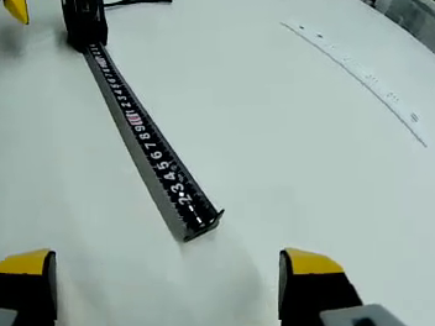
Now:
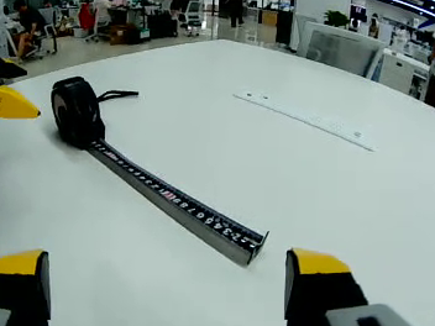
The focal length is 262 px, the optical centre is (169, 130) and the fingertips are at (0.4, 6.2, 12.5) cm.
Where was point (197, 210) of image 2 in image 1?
[156, 147]
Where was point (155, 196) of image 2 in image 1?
[120, 118]
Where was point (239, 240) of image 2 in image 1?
[186, 205]
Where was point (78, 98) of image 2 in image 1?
out of view
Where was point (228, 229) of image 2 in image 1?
[180, 184]
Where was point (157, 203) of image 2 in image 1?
[120, 126]
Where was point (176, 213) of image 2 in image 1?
[132, 145]
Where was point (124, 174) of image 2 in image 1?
[103, 85]
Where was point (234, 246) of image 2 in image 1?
[173, 211]
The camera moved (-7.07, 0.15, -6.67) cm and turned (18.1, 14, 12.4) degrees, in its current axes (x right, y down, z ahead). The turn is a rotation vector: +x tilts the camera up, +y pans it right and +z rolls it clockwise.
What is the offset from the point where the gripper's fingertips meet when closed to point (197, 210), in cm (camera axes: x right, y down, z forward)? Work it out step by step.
Same point in image 1: (156, 147)
Lens distortion: small
With the camera's turn undone = (156, 147) rotated by (-18.1, -14, -12.4) degrees = (100, 248)
Shift in x = 100 - 197 = -97 px
Pixels from centre = 100 - 169 = -69 px
Depth = (focal length * move right - pixels from centre * move ahead) / shift = (262 * (-7.07) - (-69) * (-6.67)) / (-97) = (-1852.34 - 460.23) / (-97) = -2312.57 / (-97) = 23.8 cm
Right of the camera: about 2.6 cm
Down from the camera: about 7.6 cm
Offset = (right, down, depth) - fingertips = (2.6, 7.6, 23.8) - (0.4, 6.2, 12.5) = (2.2, 1.4, 11.3) cm
Between the fingers? no
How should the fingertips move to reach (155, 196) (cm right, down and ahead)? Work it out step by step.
Same point in image 1: (120, 118)
Lens distortion: small
With the camera's turn undone = (120, 118) rotated by (-18.1, -14, -12.4) degrees = (53, 225)
Shift in x = 53 - 155 = -102 px
Pixels from centre = 53 - 169 = -116 px
Depth = (focal length * move right - pixels from centre * move ahead) / shift = (262 * (-7.07) - (-116) * (-6.67)) / (-102) = (-1852.34 - 773.72) / (-102) = -2626.06 / (-102) = 25.7 cm
Right of the camera: about -1.4 cm
Down from the camera: about 6.7 cm
Offset = (right, down, depth) - fingertips = (-1.4, 6.7, 25.7) - (0.4, 6.2, 12.5) = (-1.8, 0.5, 13.2) cm
Between the fingers? no
